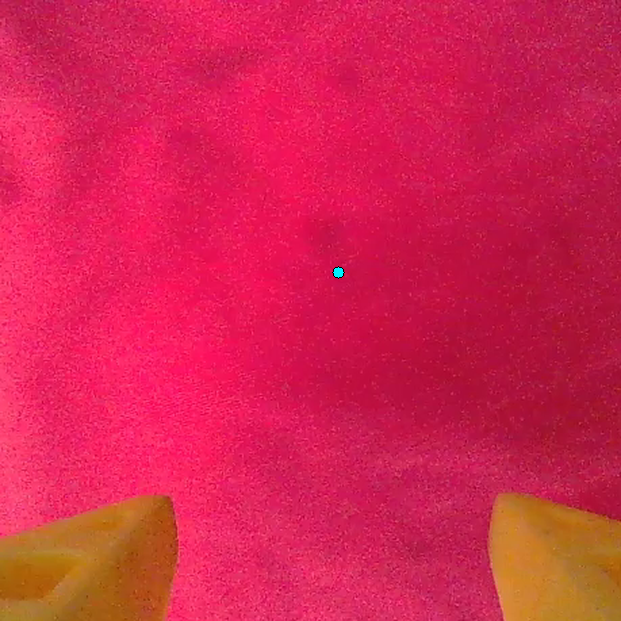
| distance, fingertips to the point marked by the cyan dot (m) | 0.048 |
